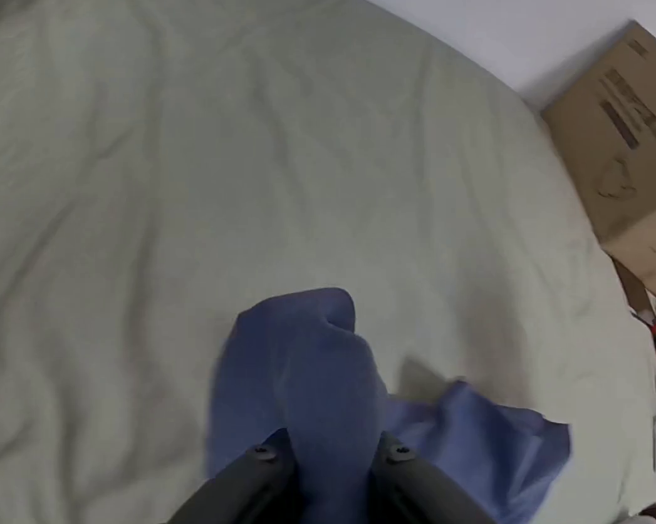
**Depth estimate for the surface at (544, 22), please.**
77.7 centimeters

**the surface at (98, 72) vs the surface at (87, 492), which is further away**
The surface at (98, 72)

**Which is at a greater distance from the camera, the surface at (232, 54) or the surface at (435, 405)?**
The surface at (232, 54)

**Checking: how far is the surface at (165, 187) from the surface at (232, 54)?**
25.8 centimeters

